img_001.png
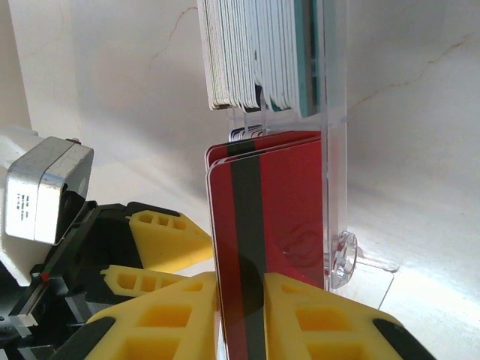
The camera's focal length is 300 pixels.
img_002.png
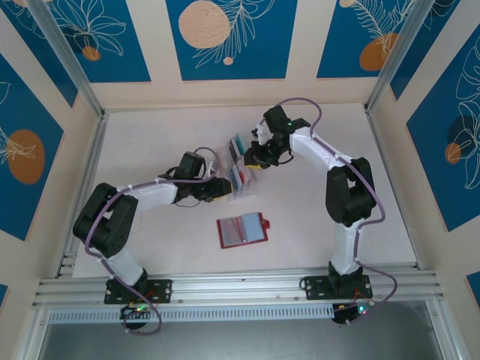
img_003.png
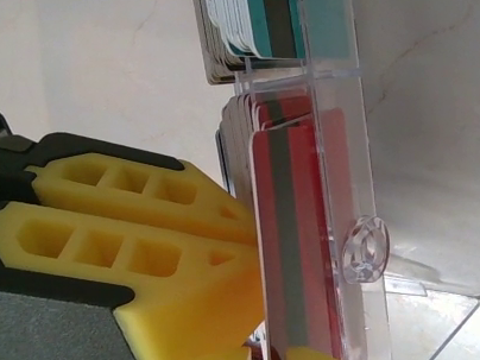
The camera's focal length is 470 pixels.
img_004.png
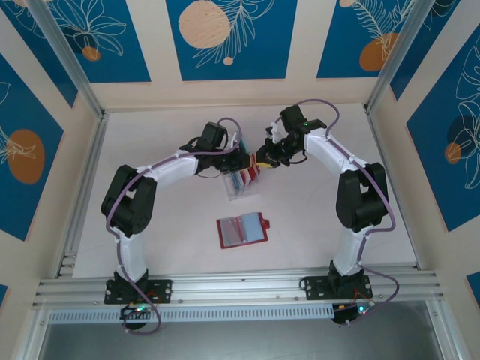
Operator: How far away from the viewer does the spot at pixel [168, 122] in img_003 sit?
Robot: About 318 mm.
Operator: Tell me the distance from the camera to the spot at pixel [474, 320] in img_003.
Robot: About 194 mm.
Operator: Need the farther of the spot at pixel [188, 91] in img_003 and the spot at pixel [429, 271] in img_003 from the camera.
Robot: The spot at pixel [188, 91] in img_003.
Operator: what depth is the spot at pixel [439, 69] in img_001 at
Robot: About 140 mm.
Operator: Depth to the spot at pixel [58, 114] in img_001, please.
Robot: About 441 mm.
